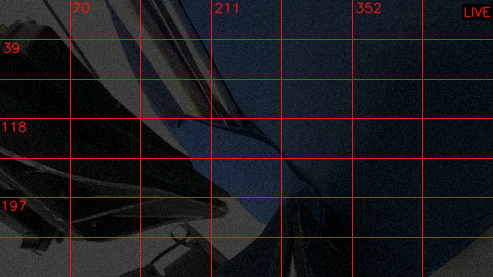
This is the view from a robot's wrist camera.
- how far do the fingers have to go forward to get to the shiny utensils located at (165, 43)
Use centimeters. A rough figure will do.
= 6
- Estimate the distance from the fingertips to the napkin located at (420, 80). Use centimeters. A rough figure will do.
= 8
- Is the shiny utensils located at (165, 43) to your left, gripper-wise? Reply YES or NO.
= YES.
